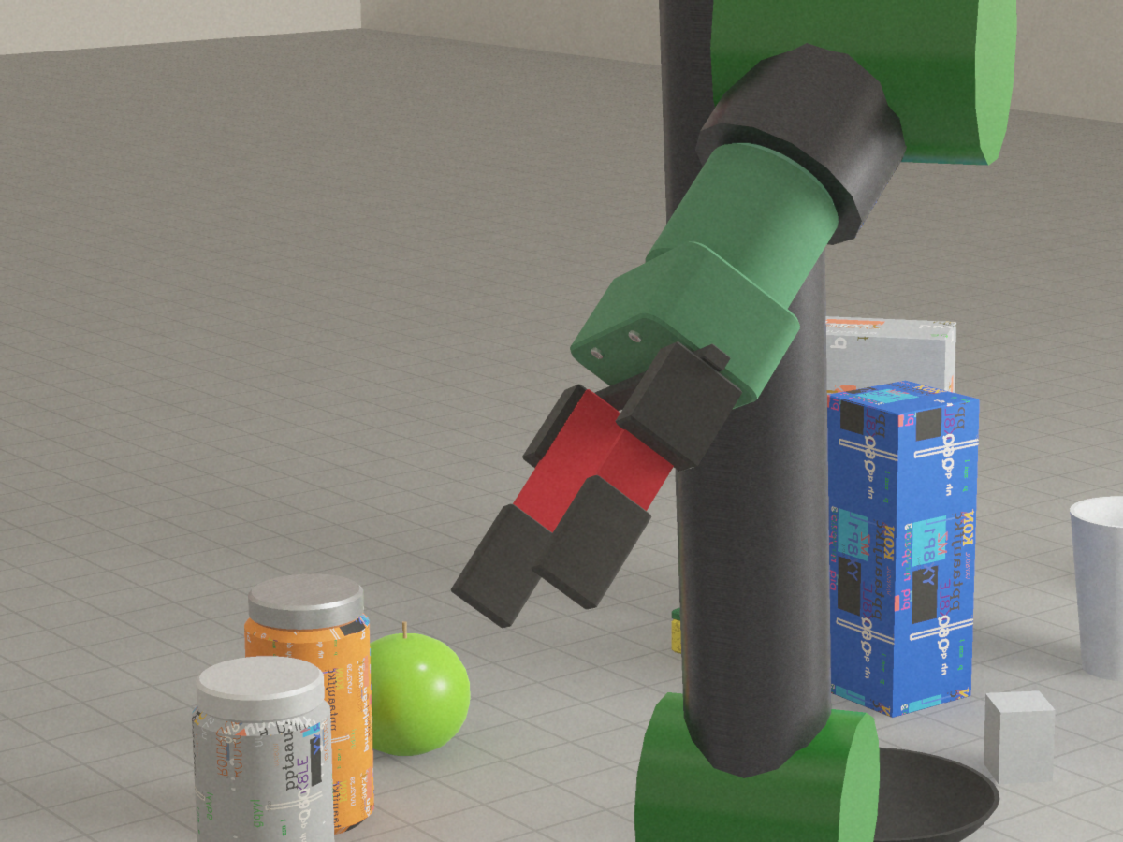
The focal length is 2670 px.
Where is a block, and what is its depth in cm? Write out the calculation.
Pixel: (1019, 737)
Edge pixels: (1017, 782), (1020, 691)
Apparent size = √((1020 − 1017)² + (782 − 691)²) = 91 px
Physical size ≈ 5.4 cm
Distance from the camera = focal length × physical size / apparent size = 2670 × 5.4 / 91 = 158.4 cm
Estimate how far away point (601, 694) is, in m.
1.742
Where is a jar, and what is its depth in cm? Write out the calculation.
Pixel: (262, 752)
Edge pixels: (192, 752), (330, 747)
Apparent size = √((330 − 192)² + (752 − 747)²) = 138 px
Physical size ≈ 7.0 cm
Distance from the camera = focal length × physical size / apparent size = 2670 × 7.0 / 138 = 135.4 cm
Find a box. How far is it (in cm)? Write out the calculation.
Pixel: (901, 544)
Edge pixels: (903, 381), (903, 714)
Apparent size = 714 − 381 = 333 px
Physical size ≈ 21.3 cm
Distance from the camera = focal length × physical size / apparent size = 2670 × 21.3 / 333 = 170.8 cm
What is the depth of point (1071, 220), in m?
3.568
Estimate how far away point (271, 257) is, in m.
3.343
